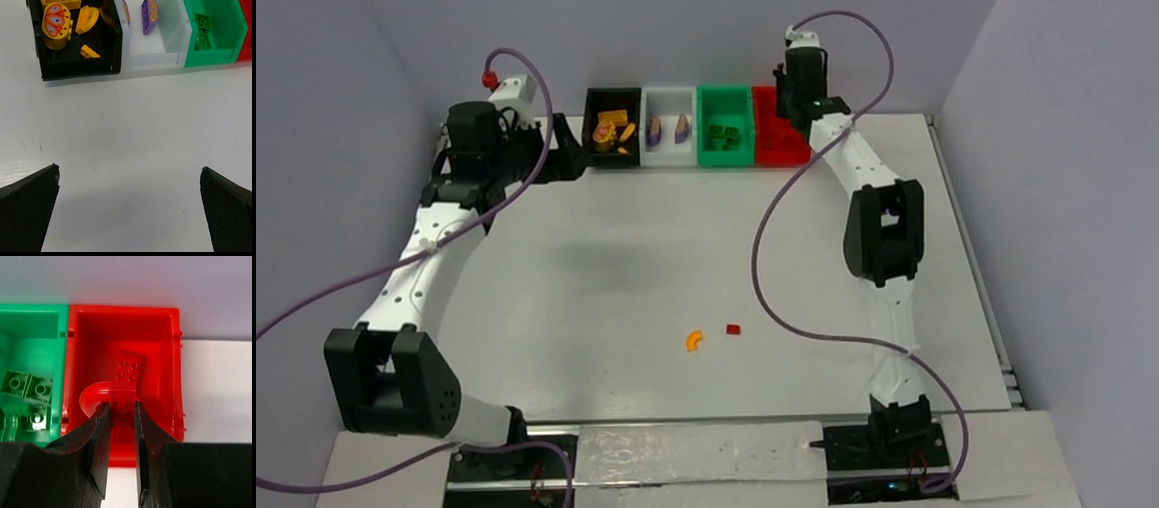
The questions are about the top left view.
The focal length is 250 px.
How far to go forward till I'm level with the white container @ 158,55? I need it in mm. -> about 286 millimetres
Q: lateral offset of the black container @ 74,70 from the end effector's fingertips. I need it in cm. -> 9.2 centimetres to the left
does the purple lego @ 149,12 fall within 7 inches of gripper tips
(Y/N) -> N
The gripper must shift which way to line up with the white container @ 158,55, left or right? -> right
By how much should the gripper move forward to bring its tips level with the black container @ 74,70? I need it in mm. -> about 231 millimetres
